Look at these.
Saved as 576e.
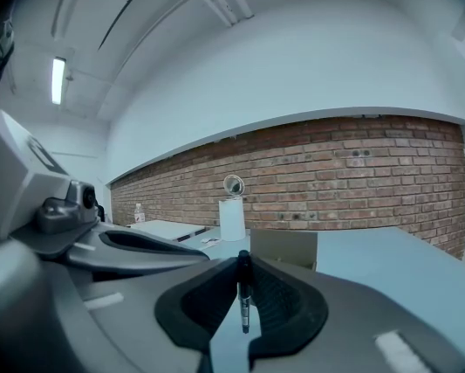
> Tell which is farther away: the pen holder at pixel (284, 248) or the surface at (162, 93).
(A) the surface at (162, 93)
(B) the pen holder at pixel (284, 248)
(A) the surface at (162, 93)
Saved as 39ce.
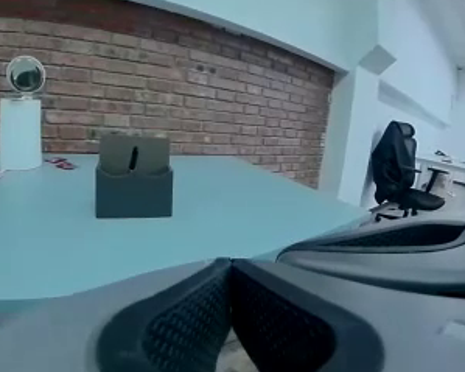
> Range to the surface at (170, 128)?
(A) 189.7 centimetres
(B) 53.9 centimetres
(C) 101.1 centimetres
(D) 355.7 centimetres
(C) 101.1 centimetres
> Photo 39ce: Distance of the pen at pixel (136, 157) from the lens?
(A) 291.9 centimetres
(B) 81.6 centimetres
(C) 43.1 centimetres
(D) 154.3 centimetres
(C) 43.1 centimetres
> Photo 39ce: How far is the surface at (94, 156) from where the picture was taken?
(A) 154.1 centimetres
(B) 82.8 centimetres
(B) 82.8 centimetres
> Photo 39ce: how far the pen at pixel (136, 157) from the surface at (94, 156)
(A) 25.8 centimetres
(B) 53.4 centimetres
(B) 53.4 centimetres
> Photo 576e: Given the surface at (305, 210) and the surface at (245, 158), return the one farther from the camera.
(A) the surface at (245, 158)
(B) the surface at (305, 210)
(A) the surface at (245, 158)
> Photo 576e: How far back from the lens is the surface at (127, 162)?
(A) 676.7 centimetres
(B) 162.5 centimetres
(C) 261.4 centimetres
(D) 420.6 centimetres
(B) 162.5 centimetres
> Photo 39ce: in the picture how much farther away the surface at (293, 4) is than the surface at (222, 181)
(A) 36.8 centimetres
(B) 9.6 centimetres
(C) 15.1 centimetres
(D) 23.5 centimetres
(D) 23.5 centimetres
